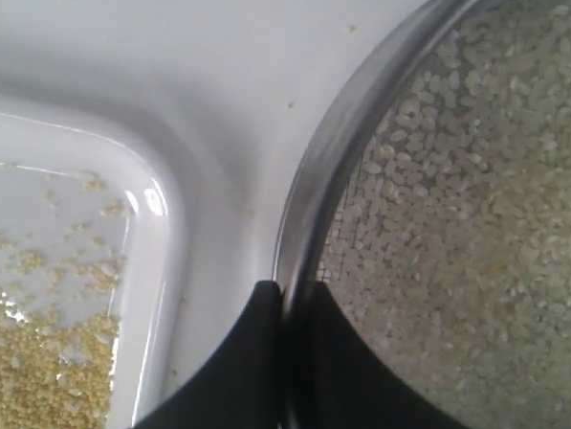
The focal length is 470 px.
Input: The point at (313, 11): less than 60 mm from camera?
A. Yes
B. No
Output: B
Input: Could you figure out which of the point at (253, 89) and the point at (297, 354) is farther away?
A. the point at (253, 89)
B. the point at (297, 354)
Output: A
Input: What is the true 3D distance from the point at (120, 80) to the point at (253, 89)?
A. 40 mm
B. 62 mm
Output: A
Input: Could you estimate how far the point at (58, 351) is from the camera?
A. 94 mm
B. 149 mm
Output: B
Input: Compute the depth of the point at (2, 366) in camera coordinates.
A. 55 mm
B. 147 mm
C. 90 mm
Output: B
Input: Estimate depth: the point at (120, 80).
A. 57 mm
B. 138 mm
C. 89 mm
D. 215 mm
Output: B
